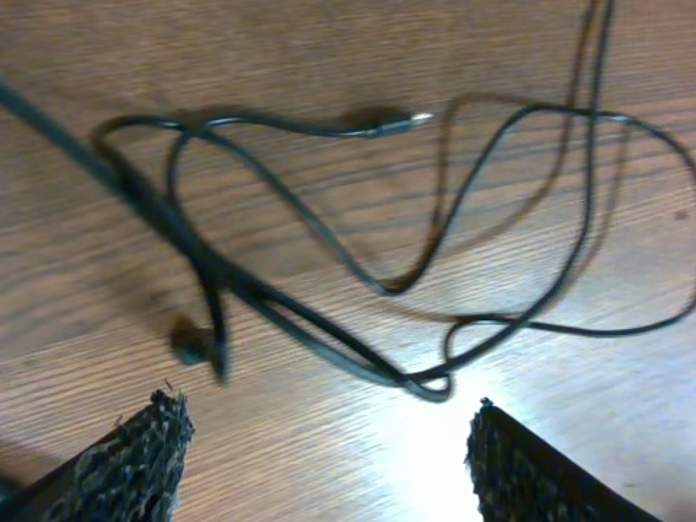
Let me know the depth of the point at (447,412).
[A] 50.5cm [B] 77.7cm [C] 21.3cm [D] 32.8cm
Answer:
[C]
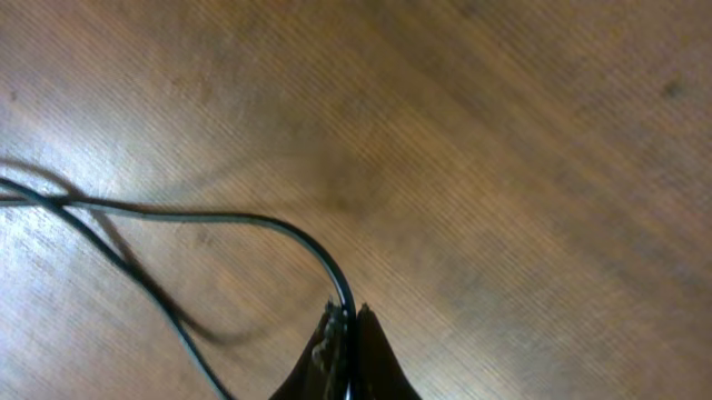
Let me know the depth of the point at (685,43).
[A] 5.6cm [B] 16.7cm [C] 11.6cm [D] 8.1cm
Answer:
[C]
